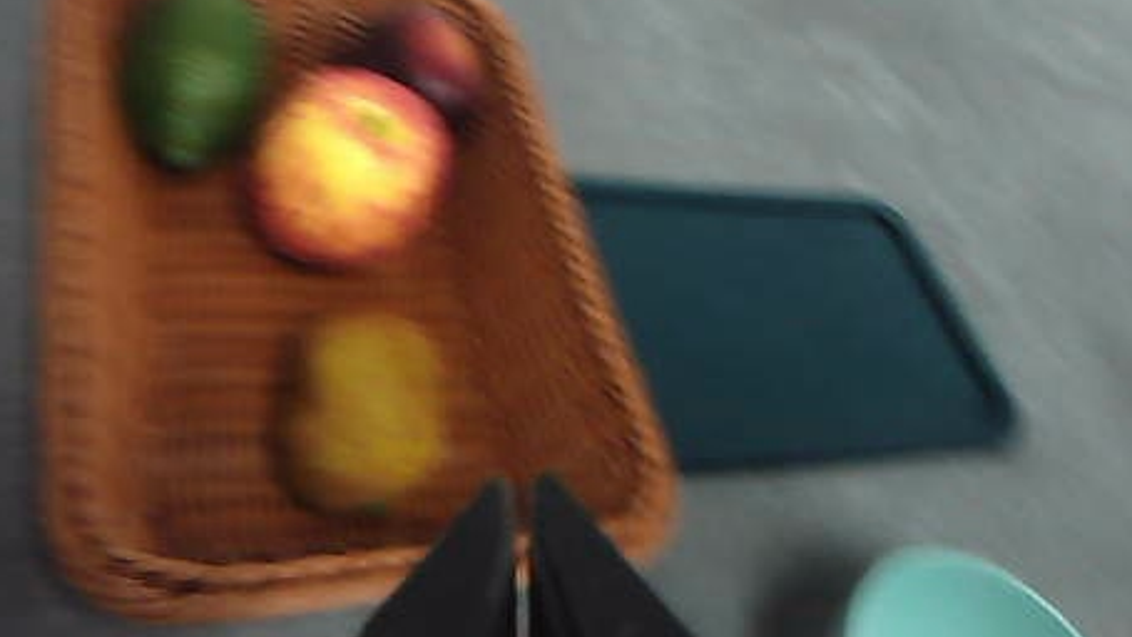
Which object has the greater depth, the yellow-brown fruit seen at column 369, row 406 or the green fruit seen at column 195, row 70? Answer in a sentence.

Of the yellow-brown fruit seen at column 369, row 406 and the green fruit seen at column 195, row 70, the one farther from the camera is the green fruit.

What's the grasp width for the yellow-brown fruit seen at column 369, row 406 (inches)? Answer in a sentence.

The yellow-brown fruit seen at column 369, row 406 measures 2.0 inches across.

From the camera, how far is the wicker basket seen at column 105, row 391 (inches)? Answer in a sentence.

The wicker basket seen at column 105, row 391 has a depth from the camera of 13.1 inches.

